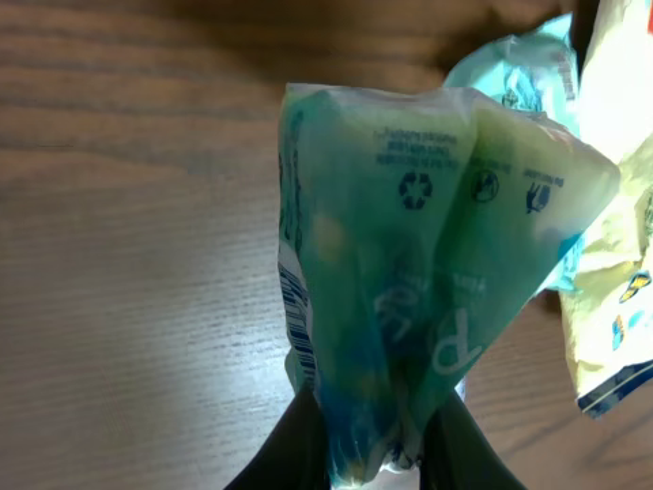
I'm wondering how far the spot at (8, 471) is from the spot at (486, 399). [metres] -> 0.239m
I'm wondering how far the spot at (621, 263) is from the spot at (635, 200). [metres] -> 0.030m
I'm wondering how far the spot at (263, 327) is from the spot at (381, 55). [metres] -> 0.130m
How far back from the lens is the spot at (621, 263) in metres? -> 0.196m
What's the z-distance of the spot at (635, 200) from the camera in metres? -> 0.186m
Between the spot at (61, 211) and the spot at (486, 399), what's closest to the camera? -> the spot at (61, 211)
